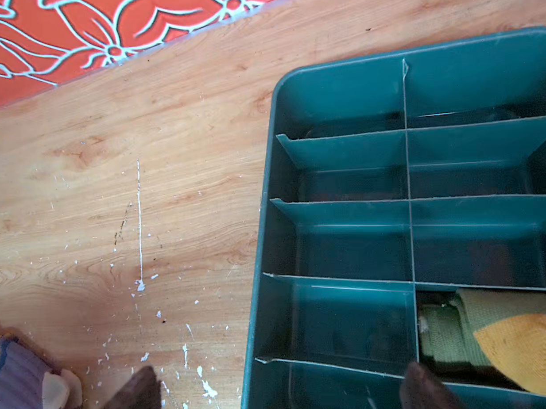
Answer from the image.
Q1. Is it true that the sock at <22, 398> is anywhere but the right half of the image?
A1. Yes.

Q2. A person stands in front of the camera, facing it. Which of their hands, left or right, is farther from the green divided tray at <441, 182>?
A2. Right.

